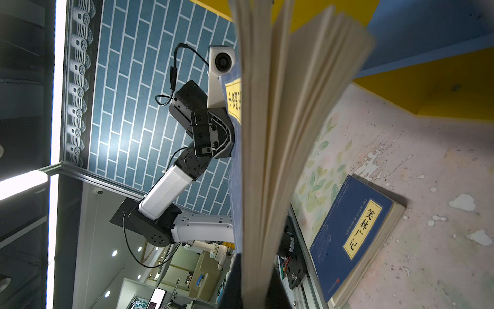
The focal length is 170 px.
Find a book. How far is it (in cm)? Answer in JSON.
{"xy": [364, 215], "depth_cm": 28.7}
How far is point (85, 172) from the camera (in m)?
0.75
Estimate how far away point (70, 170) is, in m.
0.74
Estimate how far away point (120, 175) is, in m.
0.77
